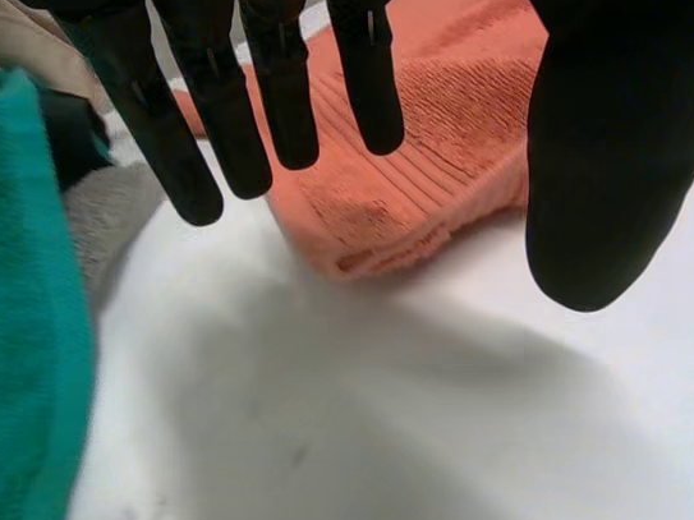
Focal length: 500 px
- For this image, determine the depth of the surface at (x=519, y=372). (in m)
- The camera is 0.128 m from the surface at (x=519, y=372).
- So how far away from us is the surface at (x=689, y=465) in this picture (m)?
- Close to 0.103 m.
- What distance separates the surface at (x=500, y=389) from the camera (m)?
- 0.127 m.
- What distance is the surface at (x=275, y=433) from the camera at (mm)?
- 139 mm.
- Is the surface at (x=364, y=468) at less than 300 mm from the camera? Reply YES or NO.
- YES
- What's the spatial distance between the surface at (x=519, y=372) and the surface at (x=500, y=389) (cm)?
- My estimate is 0.7 cm.
